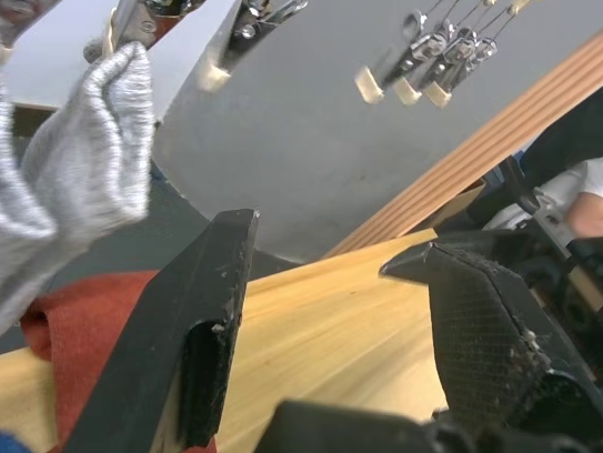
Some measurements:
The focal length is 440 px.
Q: What's the distance between the spot at <449, 251> and the spot at <314, 416>? Give it in centimetres. Format: JSON
A: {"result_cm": 5.9}
Q: what depth is the spot at <486, 415> at
Give it in centimetres. Format: JSON
A: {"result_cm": 6.8}
Q: Looking at this photo, what's the depth of the spot at <500, 130>? Give it in centimetres. Format: JSON
A: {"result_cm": 48.9}
